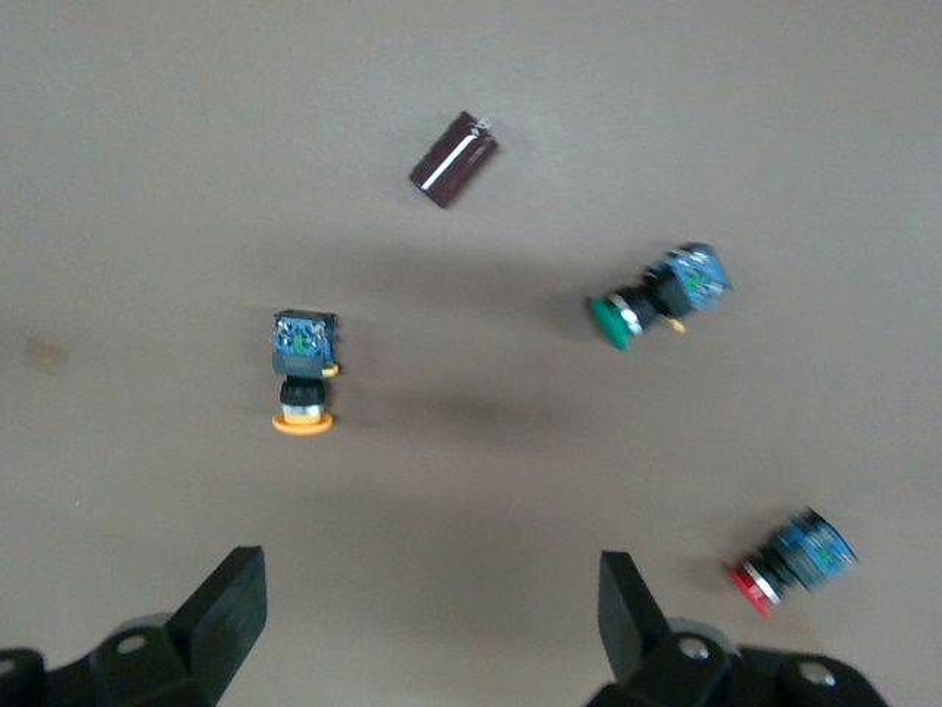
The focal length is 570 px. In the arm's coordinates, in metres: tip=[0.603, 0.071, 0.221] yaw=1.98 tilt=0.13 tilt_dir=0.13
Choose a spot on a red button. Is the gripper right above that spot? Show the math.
Red button: pixel (788, 561)
Spot straight below the gripper: (467, 360)
Error right in the image ≈ 0.225 m
Error up in the image ≈ -0.140 m
Image right, in the arm's axes = (cos(yaw), sin(yaw)) = (cos(1.98), sin(1.98)) = (-0.398, 0.917)
Image up, in the arm's axes = (-sin(yaw), cos(yaw)) = (-0.917, -0.398)
Move = error right × image right + error up × image up = 0.225 × (-0.398, 0.917) + (-0.140) × (-0.917, -0.398) = (0.039, 0.262) m
New position = tip + move = (0.603, 0.071) + (0.039, 0.262) = (0.642, 0.333) m
Length of the move = √(0.039² + 0.262²) = 0.265 m
Lined up (within 0.02 m)? 0.265 ≥ 0.02, so no
